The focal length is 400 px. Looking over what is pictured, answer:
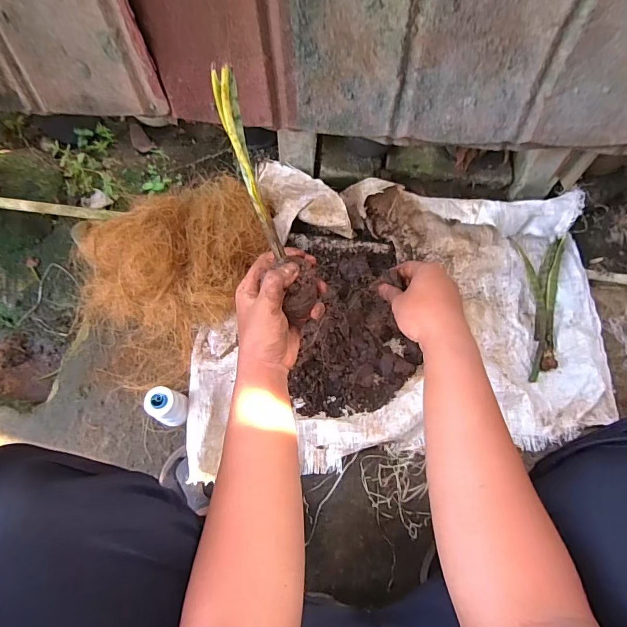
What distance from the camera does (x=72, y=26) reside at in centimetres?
57.4

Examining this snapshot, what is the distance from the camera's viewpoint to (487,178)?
2.935 ft

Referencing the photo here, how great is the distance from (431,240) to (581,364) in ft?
1.229

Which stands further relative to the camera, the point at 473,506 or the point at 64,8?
the point at 64,8

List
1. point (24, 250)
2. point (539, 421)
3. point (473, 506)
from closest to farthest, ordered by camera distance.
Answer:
point (473, 506) < point (539, 421) < point (24, 250)

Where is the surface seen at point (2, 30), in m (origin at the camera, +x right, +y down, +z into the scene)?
(-0.448, -0.408, 0.582)

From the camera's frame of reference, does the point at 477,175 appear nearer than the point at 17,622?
No

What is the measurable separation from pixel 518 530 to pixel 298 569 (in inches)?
7.29

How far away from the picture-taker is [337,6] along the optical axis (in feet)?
1.724

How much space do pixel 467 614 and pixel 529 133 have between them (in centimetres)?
65.2

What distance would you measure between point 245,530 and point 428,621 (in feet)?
0.657

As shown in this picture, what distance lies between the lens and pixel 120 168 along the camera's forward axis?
36.92 inches

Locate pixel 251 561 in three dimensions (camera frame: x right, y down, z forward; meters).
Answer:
(-0.051, 0.206, 0.336)

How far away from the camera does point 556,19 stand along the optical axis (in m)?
0.512

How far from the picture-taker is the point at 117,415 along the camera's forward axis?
0.742 m

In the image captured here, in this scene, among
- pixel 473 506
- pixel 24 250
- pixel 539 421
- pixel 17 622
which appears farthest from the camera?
pixel 24 250

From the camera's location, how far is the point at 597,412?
0.724 m

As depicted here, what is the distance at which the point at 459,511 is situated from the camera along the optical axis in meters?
0.345

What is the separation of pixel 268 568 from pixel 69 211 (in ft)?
2.616

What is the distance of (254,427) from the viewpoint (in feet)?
1.286

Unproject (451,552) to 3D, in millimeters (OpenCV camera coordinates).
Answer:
(118, 203, 343)

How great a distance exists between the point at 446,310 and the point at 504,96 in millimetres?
399
